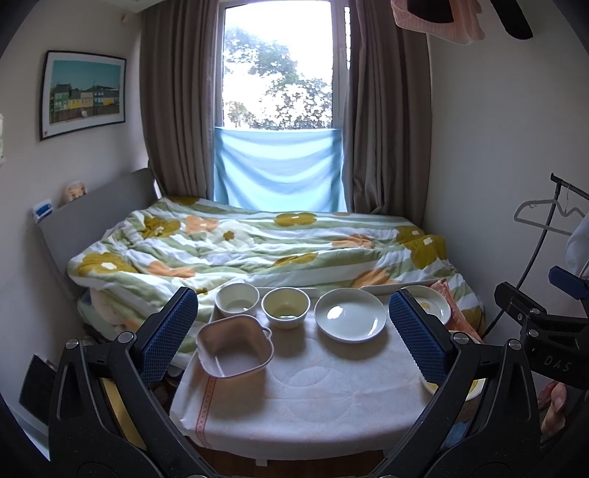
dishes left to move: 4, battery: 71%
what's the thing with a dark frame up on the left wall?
a picture of colorful houses
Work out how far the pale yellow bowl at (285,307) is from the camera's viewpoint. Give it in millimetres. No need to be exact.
about 549mm
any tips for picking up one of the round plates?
grip the rim gently, keep it level
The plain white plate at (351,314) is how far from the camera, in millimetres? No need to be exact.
about 536mm
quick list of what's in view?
bed, quilt, curtains, window, framed picture, table, bowls, plates, hangers, gripper
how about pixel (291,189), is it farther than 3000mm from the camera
no
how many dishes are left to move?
There are 4 dishes left to move.
